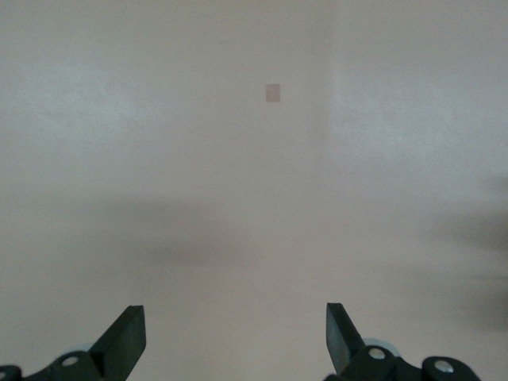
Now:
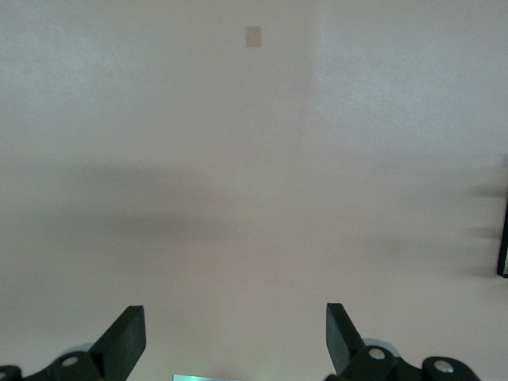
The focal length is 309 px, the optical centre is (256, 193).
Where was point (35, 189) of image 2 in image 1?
[67, 230]
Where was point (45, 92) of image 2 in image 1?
[84, 143]
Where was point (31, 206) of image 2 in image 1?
[62, 247]
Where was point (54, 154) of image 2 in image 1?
[87, 198]
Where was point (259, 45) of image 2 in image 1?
[278, 100]
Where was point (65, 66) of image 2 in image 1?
[103, 120]
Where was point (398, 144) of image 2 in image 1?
[413, 190]
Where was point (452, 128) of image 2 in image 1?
[467, 175]
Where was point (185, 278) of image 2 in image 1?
[203, 321]
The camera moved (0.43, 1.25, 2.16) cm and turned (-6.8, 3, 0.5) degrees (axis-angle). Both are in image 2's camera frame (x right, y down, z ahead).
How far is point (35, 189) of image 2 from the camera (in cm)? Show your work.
Match in image 1: (67, 230)
Lens distortion: small
Corrected for the turn = (67, 230) rotated by (6.8, -3, -0.5) degrees = (46, 196)
Disparity in x = 46 - 35 = 11 px
Pixels from centre = 46 - 256 = -210 px
Depth = (focal length * move right - pixels from centre * move ahead) / disparity = (309 * 0.43 - (-210) * 2.16) / 11 = (132.87 - (-453.6)) / 11 = 586.47 / 11 = 53.3 cm
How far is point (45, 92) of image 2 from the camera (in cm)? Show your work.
Match in image 1: (84, 143)
Lens distortion: small
Corrected for the turn = (84, 143) rotated by (6.8, -3, -0.5) degrees = (56, 104)
Disparity in y = 104 - 92 = 12 px
Pixels from centre = 104 - 193 = -89 px
Depth = (focal length * move down - pixels from centre * move ahead) / disparity = (309 * 1.25 - (-89) * 2.16) / 12 = (386.25 - (-192.24)) / 12 = 578.49 / 12 = 48.2 cm
